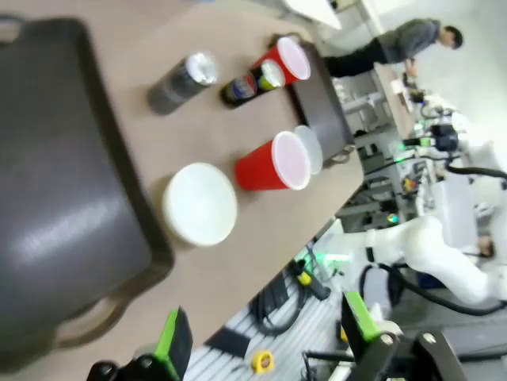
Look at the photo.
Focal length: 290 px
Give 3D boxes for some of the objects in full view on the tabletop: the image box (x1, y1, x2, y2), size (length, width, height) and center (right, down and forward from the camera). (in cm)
black soda can: [147, 52, 218, 115], [4.8, 4.5, 11.0], [-10.5, -14.5, 37.7] cm

